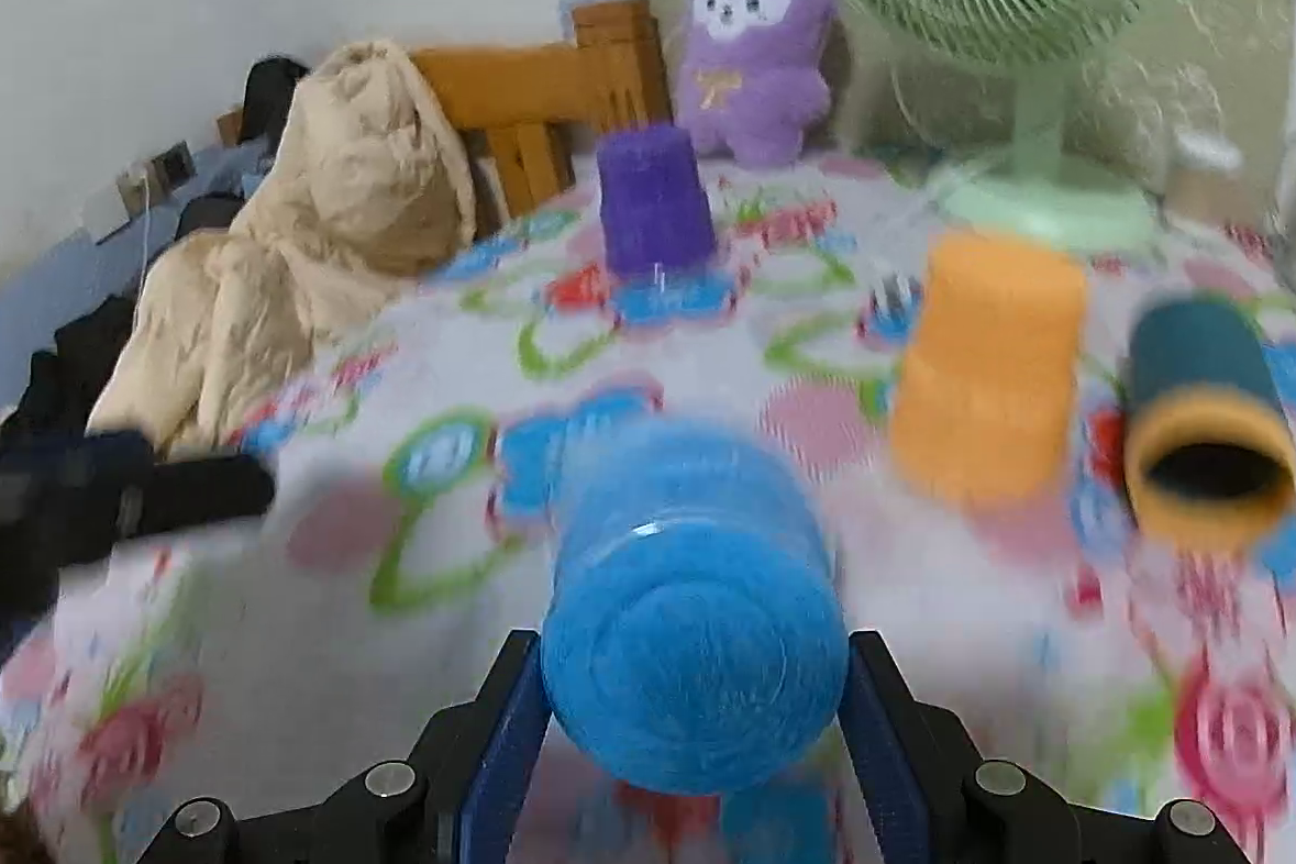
[request] At the same range, which of the purple cup or the purple plush toy would return more points to a depth camera?
A) the purple cup
B) the purple plush toy
[reply] B
[request] Would placing the purple plush toy require less free space than placing the purple cup?
A) yes
B) no
[reply] B
